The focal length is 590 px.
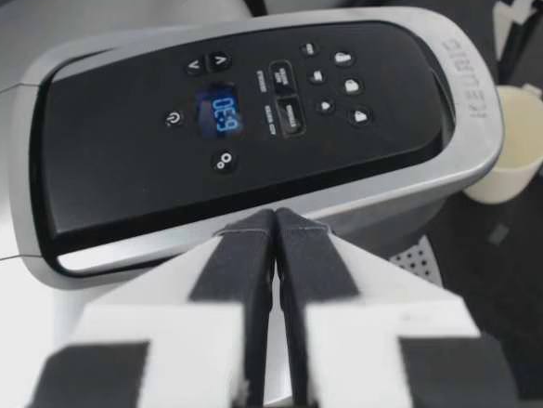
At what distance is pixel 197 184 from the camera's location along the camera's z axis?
239 mm

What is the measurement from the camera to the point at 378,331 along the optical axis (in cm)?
6.2

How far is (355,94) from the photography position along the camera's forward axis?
0.811ft

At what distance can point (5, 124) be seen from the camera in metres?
0.279

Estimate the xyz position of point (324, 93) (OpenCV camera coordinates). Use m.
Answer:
(0.022, -0.047, 0.249)

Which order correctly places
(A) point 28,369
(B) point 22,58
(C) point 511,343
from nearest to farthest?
(A) point 28,369, (B) point 22,58, (C) point 511,343

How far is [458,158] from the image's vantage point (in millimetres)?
242

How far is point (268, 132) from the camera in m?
0.243

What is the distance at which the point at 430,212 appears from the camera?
0.270 meters

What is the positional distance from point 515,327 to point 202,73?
34.5cm

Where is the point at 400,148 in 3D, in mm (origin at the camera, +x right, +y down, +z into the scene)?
(52, -23, 239)

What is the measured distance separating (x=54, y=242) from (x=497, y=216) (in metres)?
0.386

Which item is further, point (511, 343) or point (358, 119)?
point (511, 343)

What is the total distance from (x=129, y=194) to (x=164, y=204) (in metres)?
0.016

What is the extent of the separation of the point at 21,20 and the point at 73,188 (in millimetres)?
127

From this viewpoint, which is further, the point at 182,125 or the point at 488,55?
the point at 488,55

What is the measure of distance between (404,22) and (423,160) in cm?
7.0

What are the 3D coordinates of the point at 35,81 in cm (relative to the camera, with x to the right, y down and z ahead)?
(-11.0, -5.7, 27.7)

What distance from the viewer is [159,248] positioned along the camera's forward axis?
0.236 meters

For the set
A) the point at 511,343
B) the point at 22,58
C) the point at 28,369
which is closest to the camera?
the point at 28,369

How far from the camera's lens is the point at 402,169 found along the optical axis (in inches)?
9.41

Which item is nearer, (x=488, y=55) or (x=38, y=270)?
(x=38, y=270)

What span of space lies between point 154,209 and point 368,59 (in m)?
0.112
